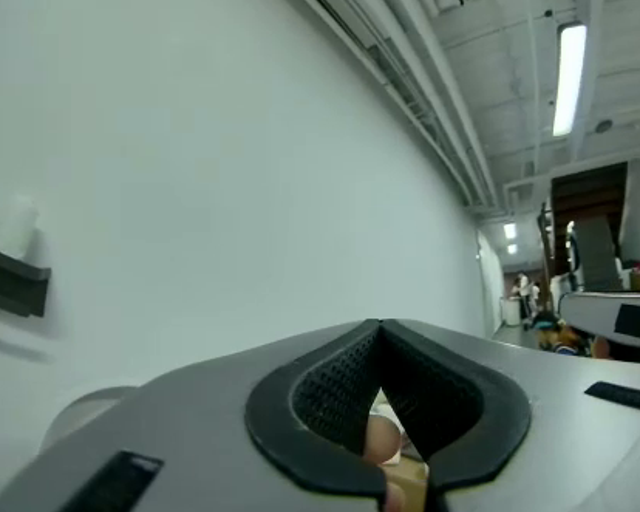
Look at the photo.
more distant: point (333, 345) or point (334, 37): Point (334, 37).
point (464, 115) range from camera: 1268 millimetres.
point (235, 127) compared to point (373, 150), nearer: Point (235, 127).
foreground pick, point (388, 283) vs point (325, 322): Point (325, 322).
